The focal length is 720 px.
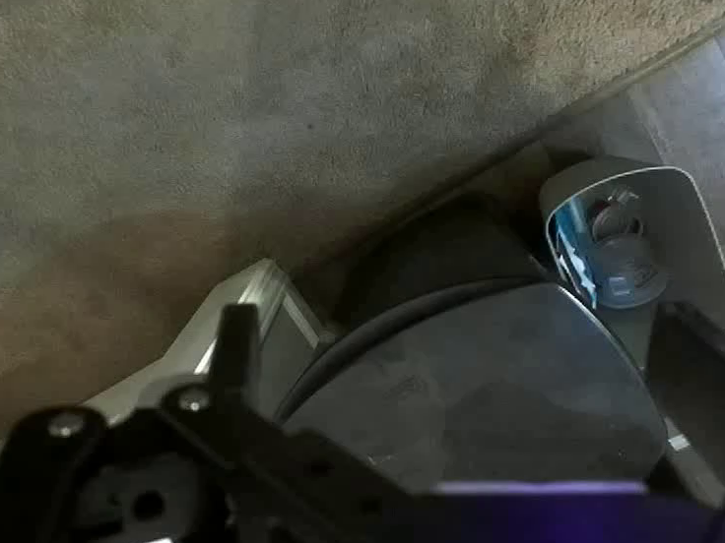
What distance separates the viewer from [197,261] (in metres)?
1.07

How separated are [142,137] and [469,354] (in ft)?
1.92

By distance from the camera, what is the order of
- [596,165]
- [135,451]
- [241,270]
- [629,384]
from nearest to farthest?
[135,451] < [629,384] < [596,165] < [241,270]

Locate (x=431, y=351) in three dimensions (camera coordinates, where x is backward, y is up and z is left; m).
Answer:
(-0.704, -0.078, -0.066)

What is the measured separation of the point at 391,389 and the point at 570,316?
0.18 m

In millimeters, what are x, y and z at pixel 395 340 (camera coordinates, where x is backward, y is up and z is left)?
(-703, -67, -31)

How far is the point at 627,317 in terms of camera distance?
3.218ft

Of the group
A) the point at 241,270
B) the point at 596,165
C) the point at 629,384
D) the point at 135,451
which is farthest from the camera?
the point at 241,270

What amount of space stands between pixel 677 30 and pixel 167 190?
27.98 inches

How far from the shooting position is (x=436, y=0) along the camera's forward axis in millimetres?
930

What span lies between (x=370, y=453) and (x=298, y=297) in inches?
14.51

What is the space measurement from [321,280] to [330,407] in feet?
1.18

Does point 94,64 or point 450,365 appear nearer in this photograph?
point 450,365

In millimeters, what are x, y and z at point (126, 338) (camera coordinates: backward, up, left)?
(-1123, -107, 373)

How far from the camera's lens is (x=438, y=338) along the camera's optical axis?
69.9 centimetres

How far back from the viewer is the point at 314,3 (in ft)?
3.08

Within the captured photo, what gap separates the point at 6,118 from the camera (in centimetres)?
101.0

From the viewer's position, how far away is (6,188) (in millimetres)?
1046

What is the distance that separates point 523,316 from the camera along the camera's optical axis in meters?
0.68

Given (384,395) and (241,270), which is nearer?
(384,395)

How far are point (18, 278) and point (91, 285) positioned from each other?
0.12 metres

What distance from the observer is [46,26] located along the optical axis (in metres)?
0.96

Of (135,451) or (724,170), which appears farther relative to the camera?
(724,170)
